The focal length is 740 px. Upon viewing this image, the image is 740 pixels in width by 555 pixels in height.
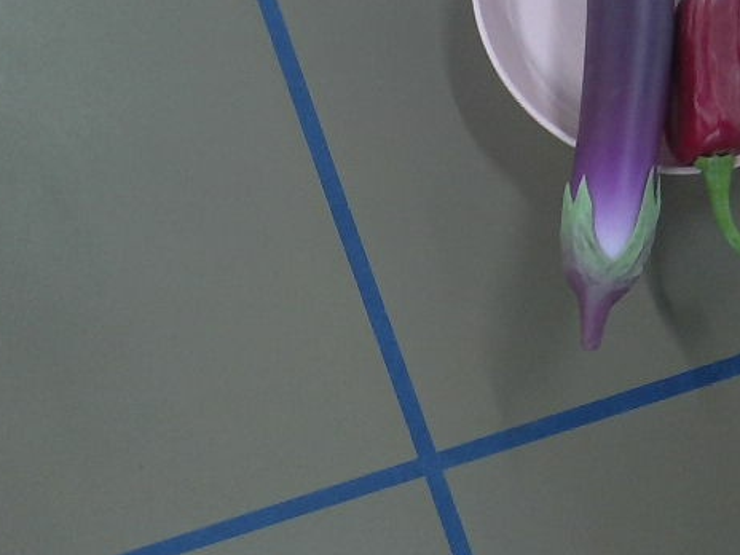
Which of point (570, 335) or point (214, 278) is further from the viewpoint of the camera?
point (214, 278)

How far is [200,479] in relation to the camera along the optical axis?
409 millimetres

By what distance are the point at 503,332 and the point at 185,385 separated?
175mm

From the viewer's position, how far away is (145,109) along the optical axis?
41.5 centimetres

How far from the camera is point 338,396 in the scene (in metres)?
0.397

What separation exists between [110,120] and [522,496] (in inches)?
11.90

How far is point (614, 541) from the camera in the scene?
1.226 feet

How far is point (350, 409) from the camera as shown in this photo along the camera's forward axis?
0.396 meters

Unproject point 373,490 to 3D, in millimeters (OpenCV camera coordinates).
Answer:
(2, 113, 394)

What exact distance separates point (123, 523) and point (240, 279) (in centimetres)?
15.0

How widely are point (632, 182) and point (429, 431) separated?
16.7cm

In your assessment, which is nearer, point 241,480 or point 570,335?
point 570,335

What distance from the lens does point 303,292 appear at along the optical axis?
40.0cm

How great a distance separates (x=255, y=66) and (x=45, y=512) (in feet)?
0.900

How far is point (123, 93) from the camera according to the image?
16.43 inches

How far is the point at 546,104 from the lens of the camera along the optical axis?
36.2cm

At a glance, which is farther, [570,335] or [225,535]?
[225,535]

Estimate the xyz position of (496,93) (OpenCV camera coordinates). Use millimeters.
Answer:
(66, -96, 382)

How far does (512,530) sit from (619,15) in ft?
0.847

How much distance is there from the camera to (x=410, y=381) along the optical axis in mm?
390

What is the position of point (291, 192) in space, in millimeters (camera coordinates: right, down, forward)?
(-42, -46, 401)
